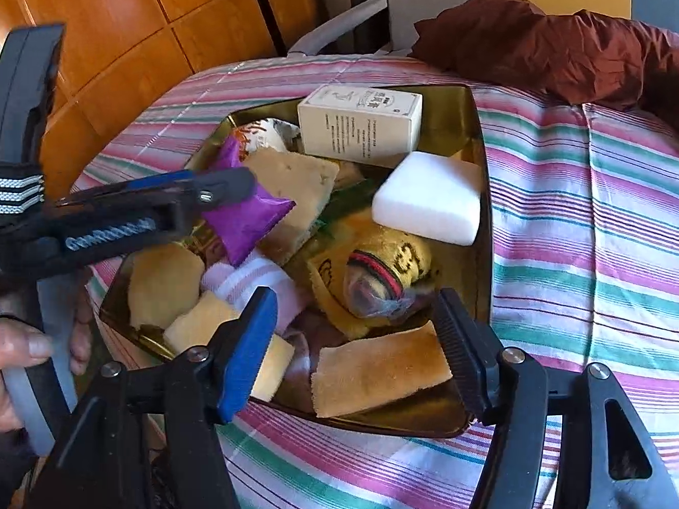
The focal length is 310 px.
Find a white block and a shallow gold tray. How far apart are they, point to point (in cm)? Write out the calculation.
White block: pixel (430, 196), depth ≈ 16.8 cm
Shallow gold tray: pixel (450, 125), depth ≈ 29.2 cm
Offset in the image plane ≈ 9.3 cm
Depth offset = 29.2 − 16.8 = 12.4 cm
Distance = √(offset in the image plane² + depth offset²) = √(9.3² + 12.4²) = 15.5 cm
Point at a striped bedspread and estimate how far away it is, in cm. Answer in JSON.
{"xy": [608, 270], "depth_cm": 16.7}
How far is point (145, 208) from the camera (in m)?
0.092
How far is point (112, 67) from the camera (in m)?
0.637
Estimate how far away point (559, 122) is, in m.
0.279
